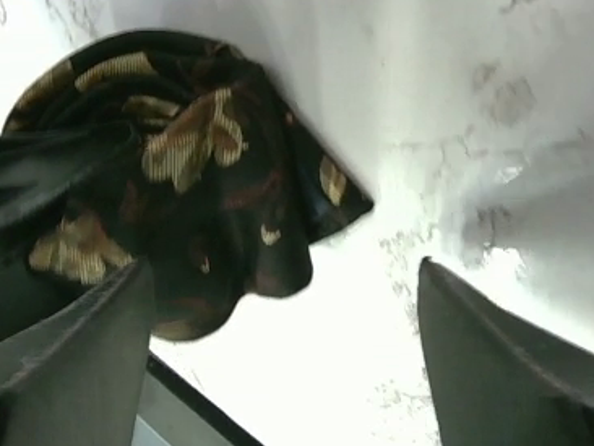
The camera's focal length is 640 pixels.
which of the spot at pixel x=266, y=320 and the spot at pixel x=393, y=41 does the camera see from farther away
Looking at the spot at pixel x=266, y=320 and the spot at pixel x=393, y=41, the one further back is the spot at pixel x=266, y=320.

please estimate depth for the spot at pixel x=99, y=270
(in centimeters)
The photo places the spot at pixel x=99, y=270 at a depth of 15.7 centimetres.

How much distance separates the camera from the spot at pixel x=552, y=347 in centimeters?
Looking through the camera, the spot at pixel x=552, y=347 is about 9.4 centimetres away.

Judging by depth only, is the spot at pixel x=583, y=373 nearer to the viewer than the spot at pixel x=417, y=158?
Yes.

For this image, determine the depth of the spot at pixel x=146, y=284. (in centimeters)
The photo places the spot at pixel x=146, y=284 at a depth of 14.3 centimetres.

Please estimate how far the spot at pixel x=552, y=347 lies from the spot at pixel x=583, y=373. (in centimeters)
The distance separating the spot at pixel x=552, y=347 and the spot at pixel x=583, y=373 is roughly 1.0 centimetres.

